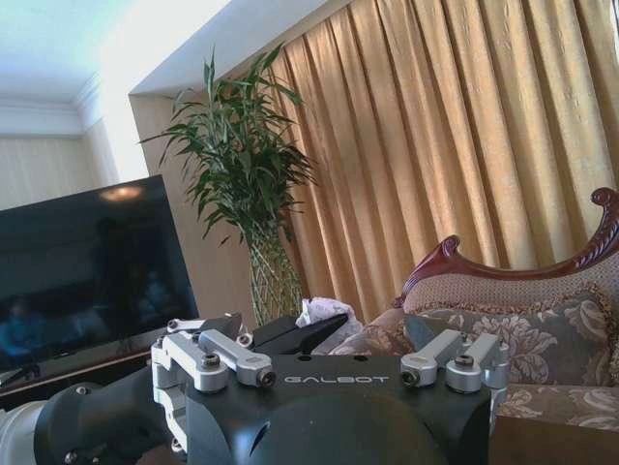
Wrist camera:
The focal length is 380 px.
**Depth ordering question: the spot at pixel column 238, row 23 in front of the spot at pixel column 596, row 411 relative to the camera?
[A] Yes [B] No**
[B]

**Report the point-to-point distance between the TV @ column 88, row 270 and the spot at pixel column 370, row 141.
[A] 1.07 m [B] 3.31 m [C] 1.88 m**
[C]

**Q: distance between the spot at pixel column 238, row 23 and the spot at pixel column 66, row 309?
[A] 3.14 m [B] 1.16 m [C] 1.91 m [D] 5.16 m**
[C]

**Checking: how far is the TV @ column 88, row 270 from my camera right now?
[A] 2.23 m [B] 4.16 m**
[A]

